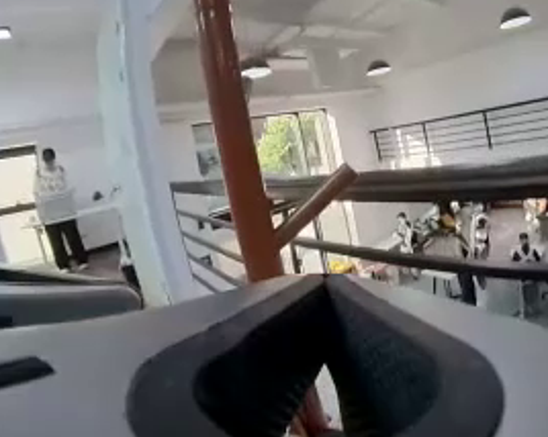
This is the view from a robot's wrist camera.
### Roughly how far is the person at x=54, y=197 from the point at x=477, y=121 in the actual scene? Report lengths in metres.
7.21

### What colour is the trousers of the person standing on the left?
Black

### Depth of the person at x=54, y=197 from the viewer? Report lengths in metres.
3.28

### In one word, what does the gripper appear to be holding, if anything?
Nothing

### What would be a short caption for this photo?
Tilted view of a bright indoor workspace

